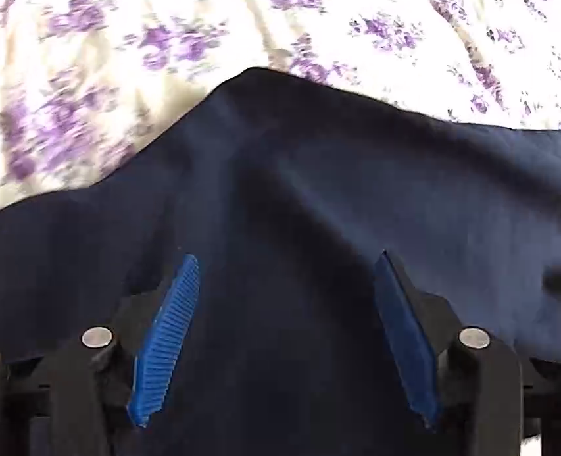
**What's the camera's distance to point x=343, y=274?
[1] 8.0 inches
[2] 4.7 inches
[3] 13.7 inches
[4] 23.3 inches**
[1] 8.0 inches

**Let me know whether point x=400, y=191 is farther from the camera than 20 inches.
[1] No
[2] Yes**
[1] No

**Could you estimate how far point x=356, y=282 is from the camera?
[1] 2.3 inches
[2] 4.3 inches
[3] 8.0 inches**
[3] 8.0 inches

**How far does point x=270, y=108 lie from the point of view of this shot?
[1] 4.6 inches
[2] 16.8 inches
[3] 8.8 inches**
[3] 8.8 inches

